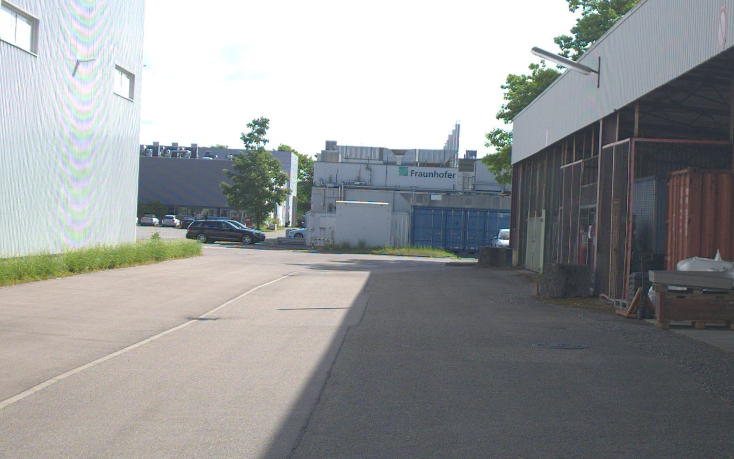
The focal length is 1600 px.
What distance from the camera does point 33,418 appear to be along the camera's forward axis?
12255 mm

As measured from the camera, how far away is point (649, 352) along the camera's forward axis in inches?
777

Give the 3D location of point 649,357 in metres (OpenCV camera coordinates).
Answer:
(3.37, 1.52, 19.14)

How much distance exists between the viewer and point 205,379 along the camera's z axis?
15299mm

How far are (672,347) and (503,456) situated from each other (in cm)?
1042

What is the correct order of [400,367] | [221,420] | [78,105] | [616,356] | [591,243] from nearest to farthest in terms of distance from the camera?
[221,420] < [400,367] < [616,356] < [591,243] < [78,105]

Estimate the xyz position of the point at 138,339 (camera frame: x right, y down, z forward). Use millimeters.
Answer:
(-2907, 1396, 20387)

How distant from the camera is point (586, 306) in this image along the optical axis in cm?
3025

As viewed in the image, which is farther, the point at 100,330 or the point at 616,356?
the point at 100,330

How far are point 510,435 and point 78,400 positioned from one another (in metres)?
3.90

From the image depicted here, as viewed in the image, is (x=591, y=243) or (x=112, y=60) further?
(x=112, y=60)

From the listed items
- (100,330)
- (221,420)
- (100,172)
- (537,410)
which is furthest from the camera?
(100,172)

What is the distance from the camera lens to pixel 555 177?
52884 millimetres

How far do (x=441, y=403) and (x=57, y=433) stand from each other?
367 centimetres

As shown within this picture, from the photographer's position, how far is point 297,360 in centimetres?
1756

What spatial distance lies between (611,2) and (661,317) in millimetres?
48202

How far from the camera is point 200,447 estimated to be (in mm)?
10806

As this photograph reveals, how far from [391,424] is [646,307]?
15469mm

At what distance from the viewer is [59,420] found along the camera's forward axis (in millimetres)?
12122

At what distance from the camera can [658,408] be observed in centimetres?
1364

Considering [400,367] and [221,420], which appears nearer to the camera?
[221,420]

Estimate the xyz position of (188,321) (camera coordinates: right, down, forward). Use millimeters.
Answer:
(-2752, 1415, 24734)

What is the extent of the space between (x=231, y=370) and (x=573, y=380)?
3.45m
